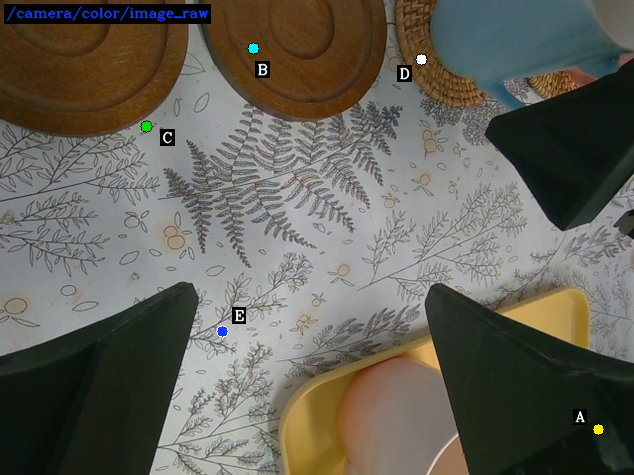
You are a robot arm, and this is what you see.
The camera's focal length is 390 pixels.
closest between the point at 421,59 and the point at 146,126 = the point at 146,126
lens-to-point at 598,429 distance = 60mm
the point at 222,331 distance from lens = 225mm
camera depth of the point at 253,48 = 202mm
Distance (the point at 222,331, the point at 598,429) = 194mm
